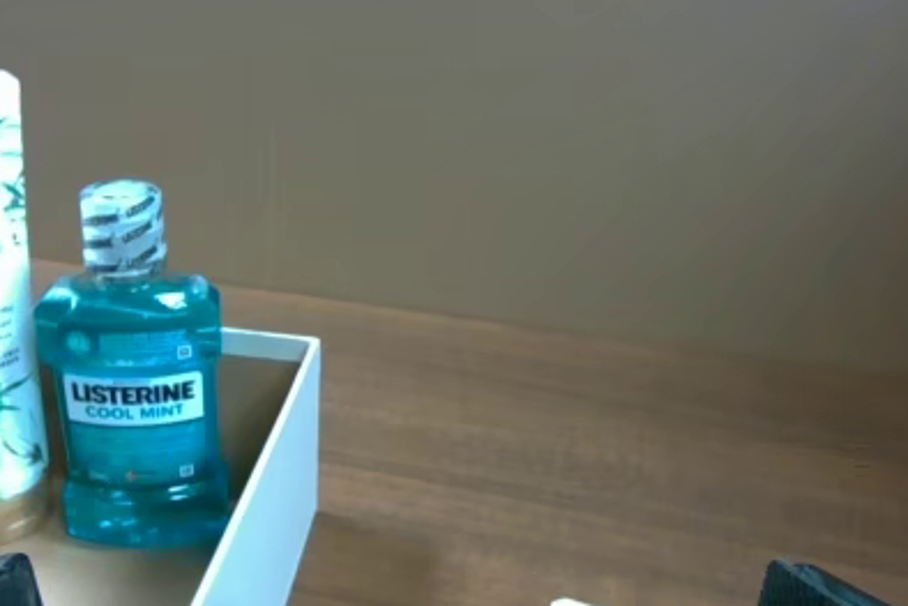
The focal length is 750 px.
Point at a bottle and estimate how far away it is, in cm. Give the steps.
Position in the image: (127, 314)
Edge pixels: (51, 367), (217, 360)
Span in the image = √((217 − 51)² + (367 − 360)²) = 166 px
Actual span ≈ 6.9 cm
Depth = focal length × actual span / span in the image = 750 × 6.9 / 166 = 31.2 cm
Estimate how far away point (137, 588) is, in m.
0.337
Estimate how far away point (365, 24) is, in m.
0.553
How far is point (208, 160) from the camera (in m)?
0.619
